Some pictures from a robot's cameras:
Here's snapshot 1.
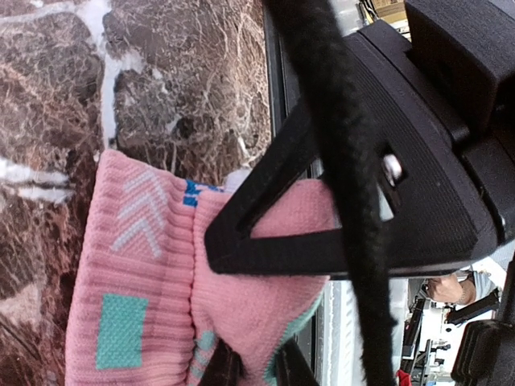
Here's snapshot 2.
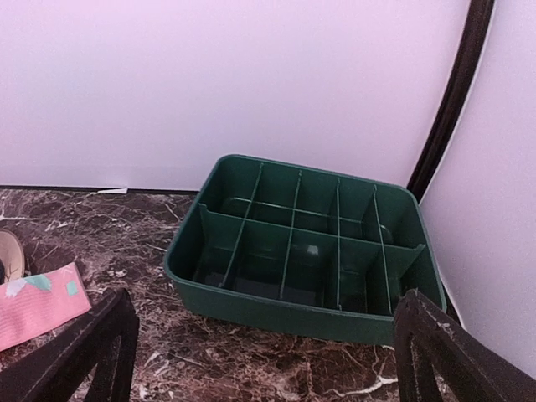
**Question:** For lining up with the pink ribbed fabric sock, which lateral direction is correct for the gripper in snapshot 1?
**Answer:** left

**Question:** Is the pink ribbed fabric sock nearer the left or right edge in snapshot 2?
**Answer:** left

